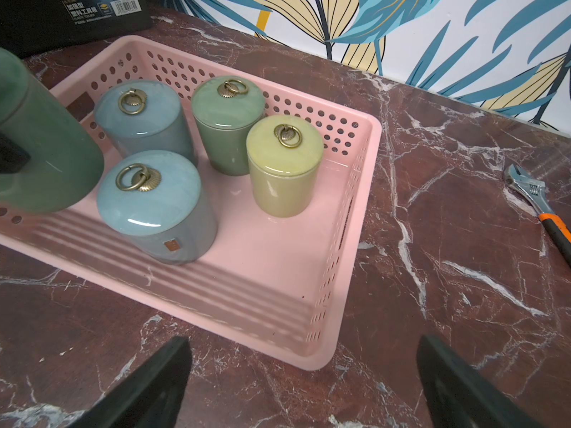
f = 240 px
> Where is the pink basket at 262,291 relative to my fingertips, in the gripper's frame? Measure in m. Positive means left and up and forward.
+0.045, -0.102, +0.134
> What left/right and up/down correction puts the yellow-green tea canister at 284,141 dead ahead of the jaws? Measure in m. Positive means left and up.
+0.020, +0.040
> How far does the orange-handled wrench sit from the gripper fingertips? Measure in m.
0.449
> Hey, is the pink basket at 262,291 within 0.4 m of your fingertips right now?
yes
